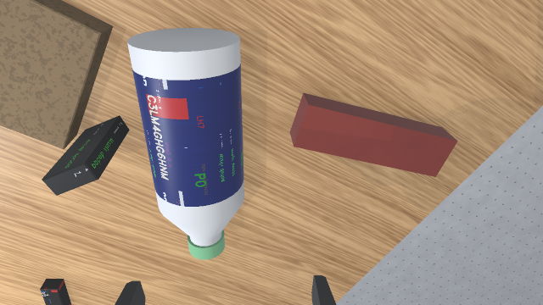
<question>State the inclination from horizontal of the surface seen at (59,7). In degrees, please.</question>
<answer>90</answer>
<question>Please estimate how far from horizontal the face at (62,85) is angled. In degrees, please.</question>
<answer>0</answer>
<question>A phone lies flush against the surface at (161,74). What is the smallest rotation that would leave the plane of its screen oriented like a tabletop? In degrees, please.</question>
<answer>17</answer>
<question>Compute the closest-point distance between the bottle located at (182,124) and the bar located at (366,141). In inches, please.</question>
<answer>1.5</answer>
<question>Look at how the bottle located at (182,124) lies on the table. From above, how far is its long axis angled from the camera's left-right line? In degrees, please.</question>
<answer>89</answer>
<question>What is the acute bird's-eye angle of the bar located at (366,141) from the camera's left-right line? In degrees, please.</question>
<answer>16</answer>
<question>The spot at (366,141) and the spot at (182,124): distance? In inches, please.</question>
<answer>5.4</answer>
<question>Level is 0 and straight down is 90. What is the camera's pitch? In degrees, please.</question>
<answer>59</answer>
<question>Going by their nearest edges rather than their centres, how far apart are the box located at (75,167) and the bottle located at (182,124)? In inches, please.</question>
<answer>0.9</answer>
